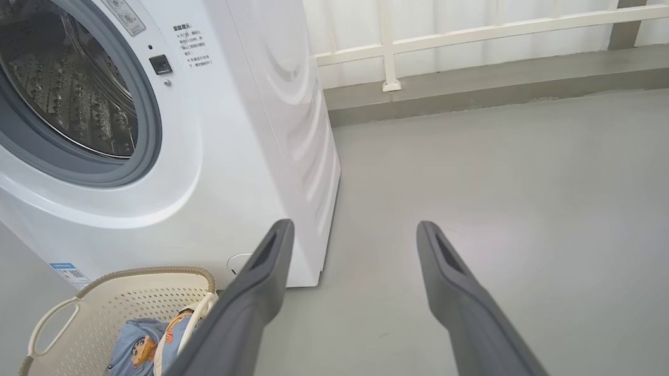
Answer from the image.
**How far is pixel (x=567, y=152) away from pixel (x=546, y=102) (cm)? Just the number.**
32.5

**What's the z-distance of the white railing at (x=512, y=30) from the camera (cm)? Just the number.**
104.7

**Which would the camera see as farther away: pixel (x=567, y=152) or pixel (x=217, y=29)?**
pixel (x=567, y=152)

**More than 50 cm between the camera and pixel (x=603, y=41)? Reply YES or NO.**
YES

